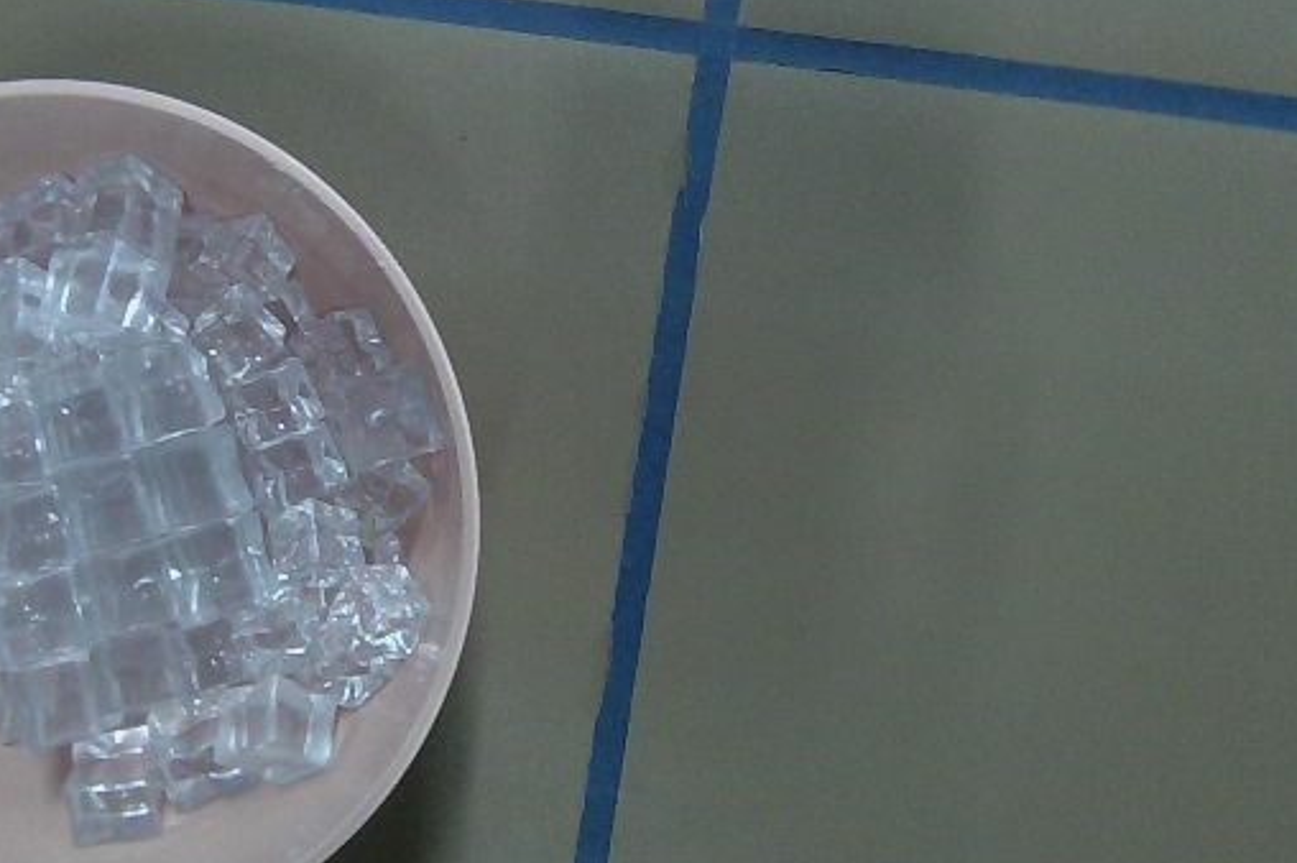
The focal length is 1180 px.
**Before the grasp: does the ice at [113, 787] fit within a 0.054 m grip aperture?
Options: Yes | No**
Yes

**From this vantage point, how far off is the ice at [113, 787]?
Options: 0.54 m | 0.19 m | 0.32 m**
0.32 m

